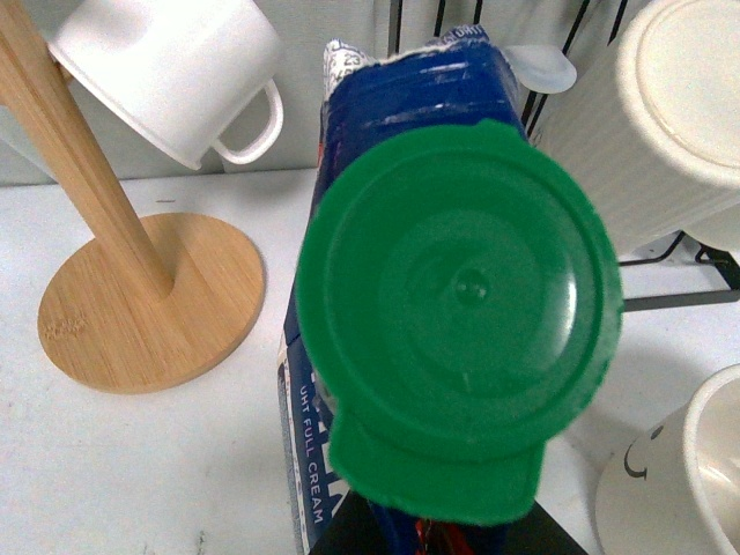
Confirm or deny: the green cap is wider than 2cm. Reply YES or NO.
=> YES
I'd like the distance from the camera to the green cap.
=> Approx. 5.5cm
